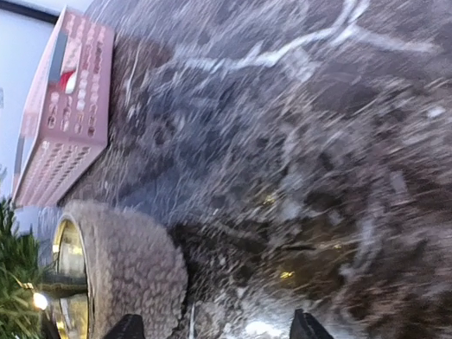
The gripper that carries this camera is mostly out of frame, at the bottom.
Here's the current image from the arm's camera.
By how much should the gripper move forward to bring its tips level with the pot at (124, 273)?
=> The forward offset of the pot at (124, 273) from the gripper's fingertips along the tool axis is 4.6 centimeters.
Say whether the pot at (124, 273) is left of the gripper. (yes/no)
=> Yes
